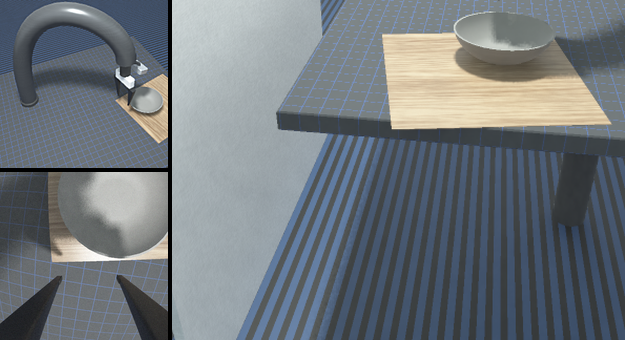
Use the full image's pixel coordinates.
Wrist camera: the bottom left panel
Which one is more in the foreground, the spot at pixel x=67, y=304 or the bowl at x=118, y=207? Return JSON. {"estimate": "bowl at x=118, y=207"}
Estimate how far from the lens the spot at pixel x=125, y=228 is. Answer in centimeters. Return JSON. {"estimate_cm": 19.3}
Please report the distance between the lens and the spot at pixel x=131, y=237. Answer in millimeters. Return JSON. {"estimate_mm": 186}
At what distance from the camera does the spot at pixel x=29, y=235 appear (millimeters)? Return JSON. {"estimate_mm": 206}
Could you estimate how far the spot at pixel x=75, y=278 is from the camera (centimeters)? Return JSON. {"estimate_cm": 22.2}
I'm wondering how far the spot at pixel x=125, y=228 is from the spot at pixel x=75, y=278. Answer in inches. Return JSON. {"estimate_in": 4.3}
